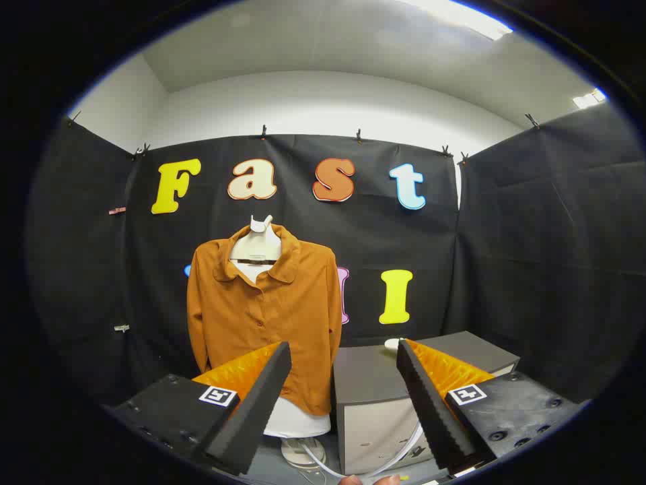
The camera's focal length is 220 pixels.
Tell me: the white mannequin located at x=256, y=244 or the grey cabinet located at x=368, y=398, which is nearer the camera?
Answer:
the grey cabinet
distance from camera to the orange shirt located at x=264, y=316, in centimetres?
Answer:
about 53.8 centimetres
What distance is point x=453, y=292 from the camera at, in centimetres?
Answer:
about 106.3 centimetres
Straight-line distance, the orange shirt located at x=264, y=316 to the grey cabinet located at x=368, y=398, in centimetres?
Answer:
about 35.1 centimetres
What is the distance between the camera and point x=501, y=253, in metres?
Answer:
about 0.769 metres
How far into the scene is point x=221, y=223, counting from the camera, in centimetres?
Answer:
about 95.2 centimetres
